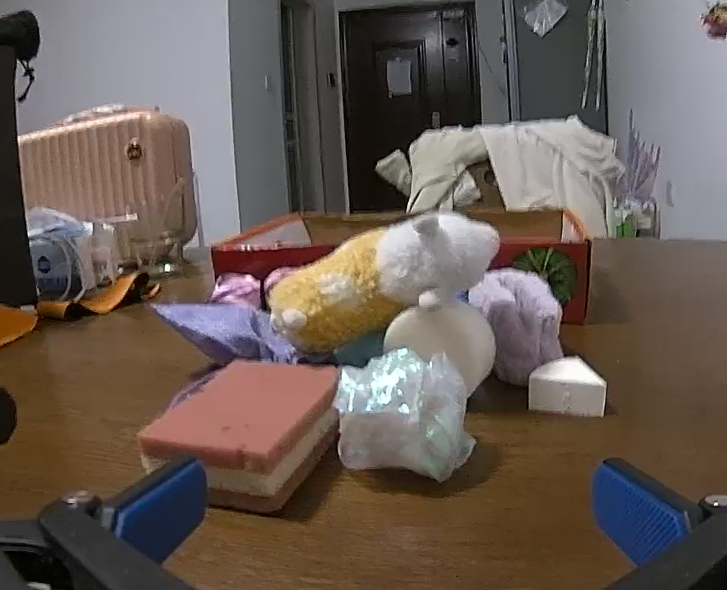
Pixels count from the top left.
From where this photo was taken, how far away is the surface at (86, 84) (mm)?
The depth is 3077 millimeters.
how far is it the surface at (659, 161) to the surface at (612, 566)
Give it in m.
I'd say 2.24 meters.
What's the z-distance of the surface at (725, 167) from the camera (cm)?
It's roughly 138 centimeters from the lens.
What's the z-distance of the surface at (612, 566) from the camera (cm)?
The depth is 19 centimeters.
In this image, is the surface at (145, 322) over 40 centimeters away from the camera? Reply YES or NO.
YES.
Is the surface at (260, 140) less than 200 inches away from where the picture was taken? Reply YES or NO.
YES.
